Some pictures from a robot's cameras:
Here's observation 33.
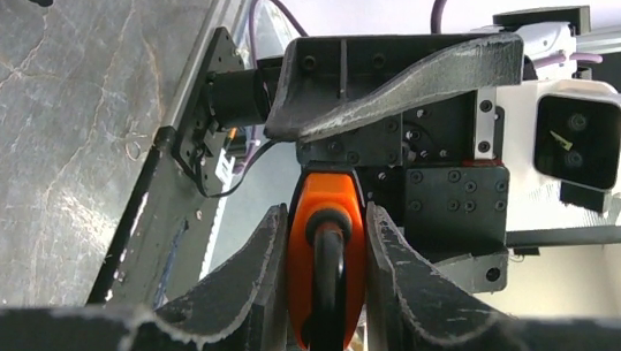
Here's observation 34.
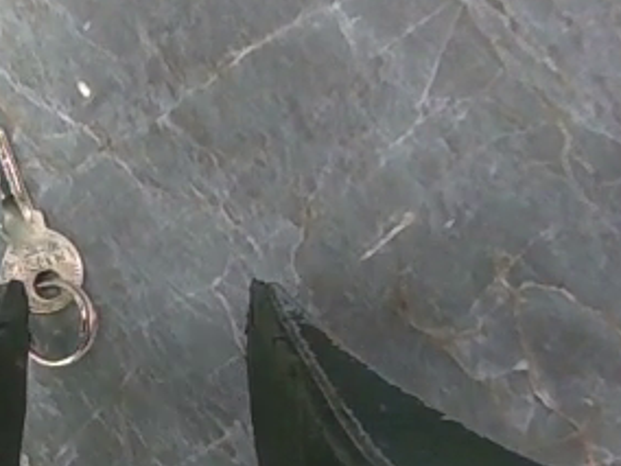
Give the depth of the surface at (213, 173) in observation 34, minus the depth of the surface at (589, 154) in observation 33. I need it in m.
-0.057 meters

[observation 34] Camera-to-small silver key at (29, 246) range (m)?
0.163 meters

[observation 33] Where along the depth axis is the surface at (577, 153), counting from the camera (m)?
0.230 meters

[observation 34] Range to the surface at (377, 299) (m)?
0.178 meters

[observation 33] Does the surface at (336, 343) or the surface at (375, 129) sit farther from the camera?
the surface at (375, 129)

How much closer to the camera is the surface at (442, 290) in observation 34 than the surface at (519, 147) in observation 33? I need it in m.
0.067 meters

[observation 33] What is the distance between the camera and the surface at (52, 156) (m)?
0.353 meters

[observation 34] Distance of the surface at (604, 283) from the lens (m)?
0.187 meters

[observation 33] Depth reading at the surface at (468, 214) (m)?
0.242 meters

